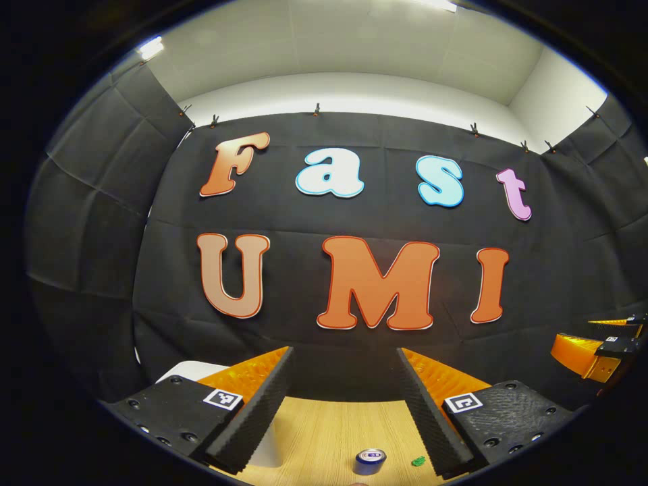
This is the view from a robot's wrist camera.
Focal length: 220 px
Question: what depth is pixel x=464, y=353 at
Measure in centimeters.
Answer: Pixel x=464, y=353 sits about 55.4 cm away.

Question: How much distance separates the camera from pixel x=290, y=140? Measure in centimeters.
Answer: The depth is 84.5 cm.

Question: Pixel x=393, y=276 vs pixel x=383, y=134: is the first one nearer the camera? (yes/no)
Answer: Yes.

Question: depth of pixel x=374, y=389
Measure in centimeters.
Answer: Estimated at 59.8 cm.

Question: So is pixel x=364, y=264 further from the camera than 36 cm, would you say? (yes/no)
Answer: Yes.

